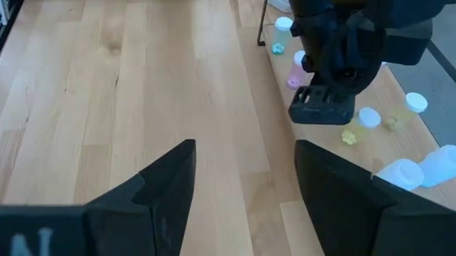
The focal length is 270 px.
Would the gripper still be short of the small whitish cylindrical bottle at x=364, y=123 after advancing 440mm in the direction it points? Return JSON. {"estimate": false}
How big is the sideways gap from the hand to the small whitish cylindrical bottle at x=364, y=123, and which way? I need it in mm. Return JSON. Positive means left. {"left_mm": -166}
